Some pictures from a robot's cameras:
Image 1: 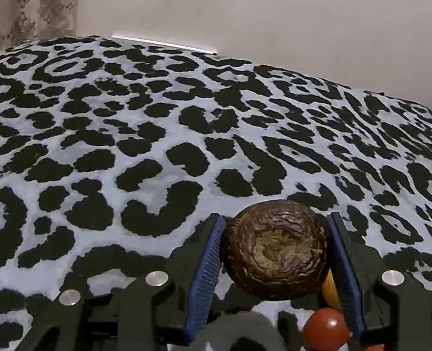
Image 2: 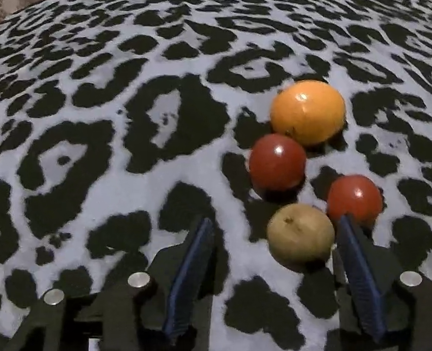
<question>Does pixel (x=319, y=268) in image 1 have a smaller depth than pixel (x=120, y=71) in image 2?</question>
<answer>Yes.</answer>
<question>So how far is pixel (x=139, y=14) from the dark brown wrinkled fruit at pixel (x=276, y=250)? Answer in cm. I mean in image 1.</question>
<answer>110.3</answer>
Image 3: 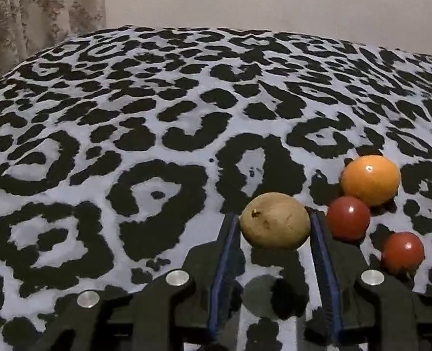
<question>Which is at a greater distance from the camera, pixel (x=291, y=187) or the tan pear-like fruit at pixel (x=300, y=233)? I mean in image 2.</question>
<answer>pixel (x=291, y=187)</answer>
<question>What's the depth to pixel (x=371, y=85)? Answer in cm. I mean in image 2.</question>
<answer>19.8</answer>
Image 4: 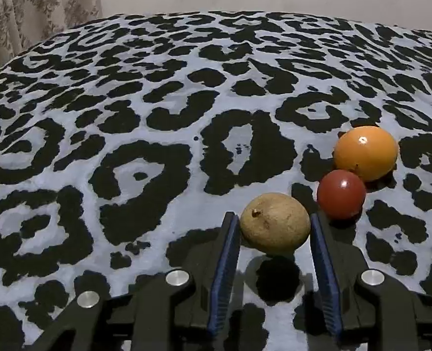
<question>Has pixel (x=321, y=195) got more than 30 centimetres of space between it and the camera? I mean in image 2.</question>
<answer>No.</answer>
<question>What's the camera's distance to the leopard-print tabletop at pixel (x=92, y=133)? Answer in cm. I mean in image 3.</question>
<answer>24.7</answer>
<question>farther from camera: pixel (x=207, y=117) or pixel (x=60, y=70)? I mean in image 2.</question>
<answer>pixel (x=60, y=70)</answer>
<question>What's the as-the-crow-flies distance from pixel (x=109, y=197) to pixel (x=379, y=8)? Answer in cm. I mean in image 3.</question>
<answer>116.1</answer>
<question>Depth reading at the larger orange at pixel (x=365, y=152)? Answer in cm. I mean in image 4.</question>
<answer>16.9</answer>
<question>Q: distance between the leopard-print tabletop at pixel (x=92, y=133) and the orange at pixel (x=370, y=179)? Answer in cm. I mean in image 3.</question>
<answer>22.4</answer>
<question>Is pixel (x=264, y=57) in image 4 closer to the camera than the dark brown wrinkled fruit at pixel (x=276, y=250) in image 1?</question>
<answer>No.</answer>
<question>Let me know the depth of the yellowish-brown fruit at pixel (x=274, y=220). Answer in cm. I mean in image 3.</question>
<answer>11.4</answer>
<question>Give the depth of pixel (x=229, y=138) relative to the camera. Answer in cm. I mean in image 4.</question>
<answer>21.6</answer>
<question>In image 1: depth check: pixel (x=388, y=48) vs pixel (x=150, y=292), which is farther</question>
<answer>pixel (x=388, y=48)</answer>
